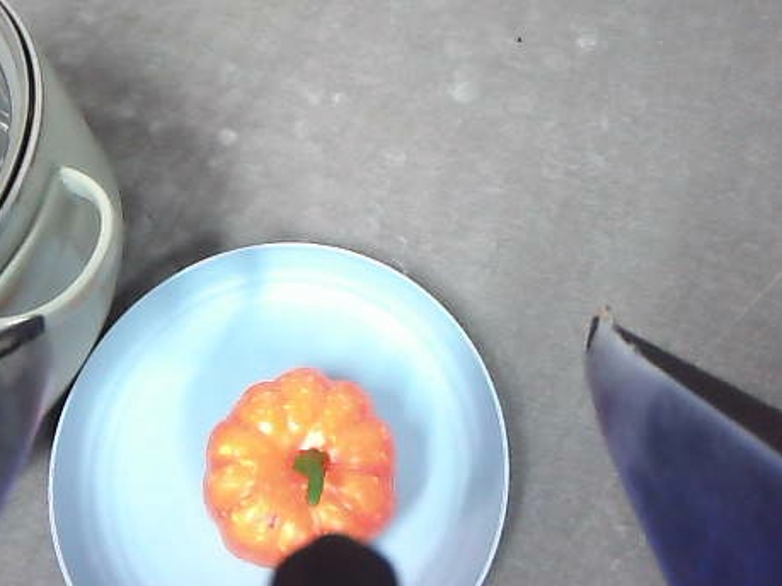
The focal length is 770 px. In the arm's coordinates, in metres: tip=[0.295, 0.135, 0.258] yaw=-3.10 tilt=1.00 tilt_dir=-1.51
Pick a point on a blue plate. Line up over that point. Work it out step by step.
Blue plate: pixel (249, 314)
Spot straight below the gripper: (325, 566)
Offset right in the image ≈ -0.040 m
Offset up in the image ≈ 0.123 m
Image right, in the arm's axes = (cos(yaw), sin(yaw)) = (cos(-3.10), sin(-3.10)) = (-0.999, -0.042)
Image up, in the arm's axes = (-sin(yaw), cos(yaw)) = (0.042, -0.999)
Move = offset right × image right + offset up × image up = -0.040 × (-0.999, -0.042) + 0.123 × (0.042, -0.999) = (0.045, -0.121) m
New position = tip + move = (0.295, 0.135) + (0.045, -0.121) = (0.340, 0.014) m
Distance to move = √(0.045² + (-0.121)²) = 0.129 m
Lined up to begin with (within 0.02 m)? 0.129 ≥ 0.02, so no
